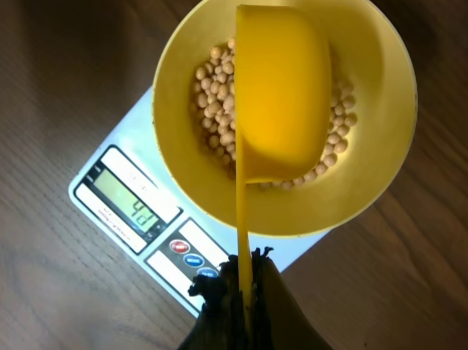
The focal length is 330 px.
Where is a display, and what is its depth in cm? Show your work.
Pixel: (119, 195)
Edges: (99, 175), (151, 226)
Span in the image = √((151 - 99)² + (226 - 175)²) = 73 px
Actual span ≈ 5.1 cm
Distance = focal length × actual span / span in the image = 330 × 5.1 / 73 = 23.1 cm
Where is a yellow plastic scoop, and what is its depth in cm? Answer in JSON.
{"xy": [282, 64], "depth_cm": 10.2}
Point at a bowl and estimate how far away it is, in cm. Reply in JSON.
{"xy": [302, 211], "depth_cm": 17.1}
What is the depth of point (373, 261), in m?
0.243
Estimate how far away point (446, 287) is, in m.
0.242
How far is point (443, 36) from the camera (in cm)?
20.8
